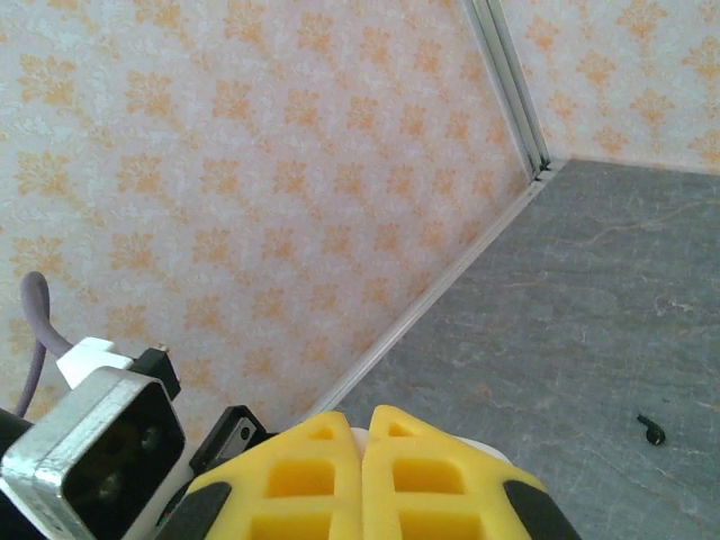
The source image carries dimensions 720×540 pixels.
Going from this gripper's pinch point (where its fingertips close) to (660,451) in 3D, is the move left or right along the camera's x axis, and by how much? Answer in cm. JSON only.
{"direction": "right", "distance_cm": 28.1}

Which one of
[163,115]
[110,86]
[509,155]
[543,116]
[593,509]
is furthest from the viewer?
[509,155]

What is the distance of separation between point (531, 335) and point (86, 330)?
22.12 inches

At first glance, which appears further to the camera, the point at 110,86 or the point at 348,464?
the point at 110,86

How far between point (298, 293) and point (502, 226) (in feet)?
1.182

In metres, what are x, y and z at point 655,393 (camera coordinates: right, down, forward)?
(0.300, 0.131, 0.450)

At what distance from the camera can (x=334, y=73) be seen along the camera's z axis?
1.978ft

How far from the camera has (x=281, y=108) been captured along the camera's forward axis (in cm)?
58.0

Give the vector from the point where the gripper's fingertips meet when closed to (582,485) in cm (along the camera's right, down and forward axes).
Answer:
(21.3, 18.0, 33.4)

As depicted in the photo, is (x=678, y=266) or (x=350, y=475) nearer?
(x=350, y=475)

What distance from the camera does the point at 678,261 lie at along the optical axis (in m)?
0.535

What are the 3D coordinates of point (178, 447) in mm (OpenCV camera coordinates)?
(-69, 67, 161)

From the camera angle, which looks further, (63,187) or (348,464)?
(63,187)

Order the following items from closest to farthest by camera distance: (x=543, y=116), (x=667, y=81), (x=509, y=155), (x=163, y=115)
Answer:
(x=163, y=115)
(x=667, y=81)
(x=543, y=116)
(x=509, y=155)

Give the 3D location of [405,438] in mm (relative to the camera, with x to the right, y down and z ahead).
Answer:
(7, 30, 77)

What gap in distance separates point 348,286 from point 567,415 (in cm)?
37.1

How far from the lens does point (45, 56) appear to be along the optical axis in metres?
0.442

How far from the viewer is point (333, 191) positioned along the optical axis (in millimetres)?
657

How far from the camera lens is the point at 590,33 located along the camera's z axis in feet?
1.966

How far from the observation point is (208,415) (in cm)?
65.9

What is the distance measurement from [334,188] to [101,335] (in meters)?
0.367

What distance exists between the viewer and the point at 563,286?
0.599 metres

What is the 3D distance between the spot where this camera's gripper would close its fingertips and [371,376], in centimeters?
59.0

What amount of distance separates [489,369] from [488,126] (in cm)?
43.5

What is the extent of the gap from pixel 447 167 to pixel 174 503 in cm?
67.2

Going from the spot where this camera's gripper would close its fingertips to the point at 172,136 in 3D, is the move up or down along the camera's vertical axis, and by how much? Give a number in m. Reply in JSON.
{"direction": "up", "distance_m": 0.190}

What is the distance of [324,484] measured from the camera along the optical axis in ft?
0.232
